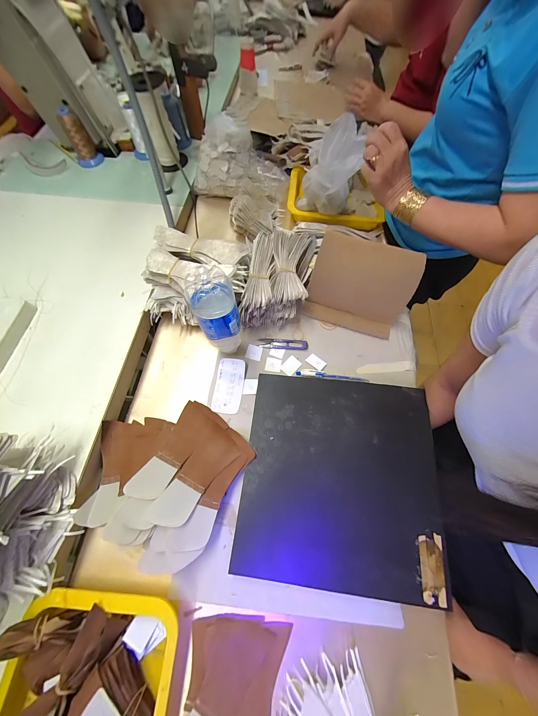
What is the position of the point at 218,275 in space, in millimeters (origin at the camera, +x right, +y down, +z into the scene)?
(-66, -108, 327)

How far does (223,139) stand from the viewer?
0.60 meters

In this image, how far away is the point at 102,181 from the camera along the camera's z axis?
0.70m

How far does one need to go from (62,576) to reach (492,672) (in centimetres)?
58.1

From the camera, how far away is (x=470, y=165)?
1.295ft

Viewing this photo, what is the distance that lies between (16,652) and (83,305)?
1.667 ft

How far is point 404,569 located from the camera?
34.6 centimetres

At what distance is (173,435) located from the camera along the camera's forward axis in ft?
1.35

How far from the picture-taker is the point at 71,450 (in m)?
0.39

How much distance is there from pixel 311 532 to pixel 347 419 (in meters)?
0.18

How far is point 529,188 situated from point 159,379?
62.8 cm

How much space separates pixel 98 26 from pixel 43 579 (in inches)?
32.98

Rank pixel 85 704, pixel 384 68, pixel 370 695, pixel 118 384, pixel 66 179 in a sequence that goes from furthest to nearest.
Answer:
pixel 384 68 > pixel 66 179 > pixel 118 384 > pixel 370 695 > pixel 85 704

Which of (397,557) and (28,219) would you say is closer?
(397,557)

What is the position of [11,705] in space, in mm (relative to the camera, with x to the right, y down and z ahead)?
(-303, 410, 292)

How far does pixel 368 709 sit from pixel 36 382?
68.2 cm

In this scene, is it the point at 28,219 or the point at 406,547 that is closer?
the point at 406,547

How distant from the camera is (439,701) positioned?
12.35 inches

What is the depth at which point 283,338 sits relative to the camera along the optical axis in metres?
0.51

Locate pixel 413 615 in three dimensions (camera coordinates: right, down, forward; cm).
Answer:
(20.0, 35.6, 34.2)

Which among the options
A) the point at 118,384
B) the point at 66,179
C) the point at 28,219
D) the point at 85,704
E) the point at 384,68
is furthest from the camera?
the point at 384,68

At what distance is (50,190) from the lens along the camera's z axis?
0.70m

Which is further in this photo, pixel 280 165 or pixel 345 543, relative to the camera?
pixel 280 165
